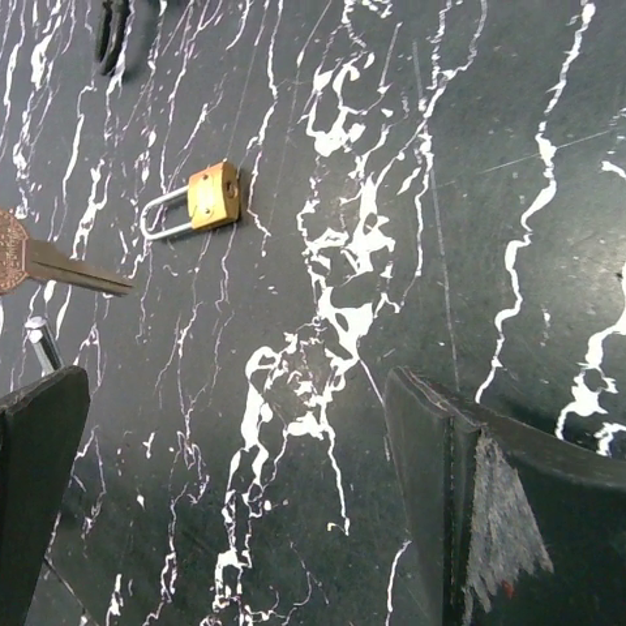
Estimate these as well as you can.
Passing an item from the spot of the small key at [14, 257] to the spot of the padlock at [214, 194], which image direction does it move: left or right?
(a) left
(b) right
b
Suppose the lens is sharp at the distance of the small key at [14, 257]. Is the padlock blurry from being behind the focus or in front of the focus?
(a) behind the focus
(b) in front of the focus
a
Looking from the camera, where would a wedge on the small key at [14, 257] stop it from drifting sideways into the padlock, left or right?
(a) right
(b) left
a
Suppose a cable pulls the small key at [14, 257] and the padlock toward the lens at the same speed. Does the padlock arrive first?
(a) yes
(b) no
b
